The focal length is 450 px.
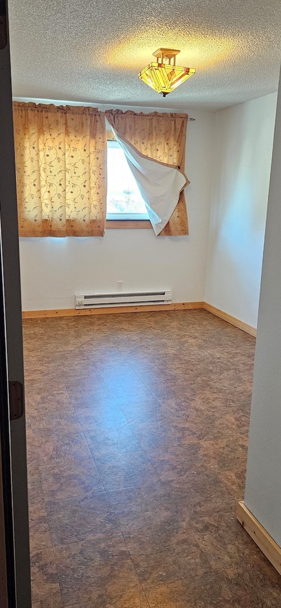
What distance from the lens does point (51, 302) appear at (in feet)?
17.1

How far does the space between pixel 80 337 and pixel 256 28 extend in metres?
3.05

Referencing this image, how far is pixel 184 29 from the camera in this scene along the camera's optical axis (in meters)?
2.53

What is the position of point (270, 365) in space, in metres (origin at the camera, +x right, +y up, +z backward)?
(0.52, -0.25, -1.81)

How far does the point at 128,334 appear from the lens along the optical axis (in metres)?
4.71

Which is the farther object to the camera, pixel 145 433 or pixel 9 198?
pixel 145 433

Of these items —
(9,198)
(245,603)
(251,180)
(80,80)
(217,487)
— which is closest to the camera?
(9,198)

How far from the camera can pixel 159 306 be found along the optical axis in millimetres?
5612

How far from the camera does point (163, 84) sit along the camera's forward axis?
3035 mm

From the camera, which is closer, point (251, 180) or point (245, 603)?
point (245, 603)

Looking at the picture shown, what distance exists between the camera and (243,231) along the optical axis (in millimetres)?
4820

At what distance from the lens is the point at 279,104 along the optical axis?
1671 mm

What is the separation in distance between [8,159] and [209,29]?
2.07 m

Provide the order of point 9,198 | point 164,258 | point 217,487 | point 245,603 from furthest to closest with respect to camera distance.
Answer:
point 164,258 → point 217,487 → point 245,603 → point 9,198

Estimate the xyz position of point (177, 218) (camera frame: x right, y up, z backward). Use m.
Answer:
(0.44, 1.01, -5.37)

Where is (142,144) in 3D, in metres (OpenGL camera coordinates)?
(0.03, 1.77, -5.04)

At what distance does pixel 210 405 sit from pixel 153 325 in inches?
77.4

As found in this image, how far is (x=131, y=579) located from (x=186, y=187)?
14.5 feet

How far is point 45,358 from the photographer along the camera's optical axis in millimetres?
3994

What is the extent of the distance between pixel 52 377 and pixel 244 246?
248cm

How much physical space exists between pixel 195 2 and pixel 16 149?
2942mm

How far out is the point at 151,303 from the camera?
219 inches

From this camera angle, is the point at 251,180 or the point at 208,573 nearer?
the point at 208,573
